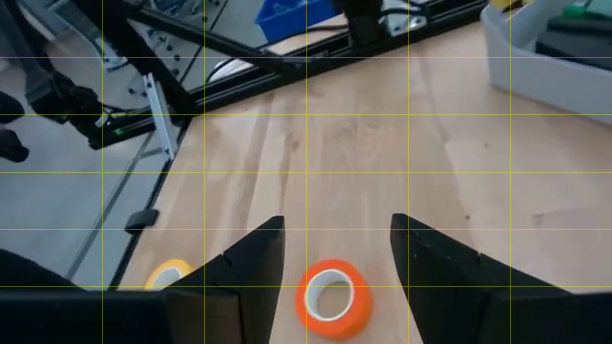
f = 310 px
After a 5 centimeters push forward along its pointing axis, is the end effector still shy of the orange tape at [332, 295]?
Yes

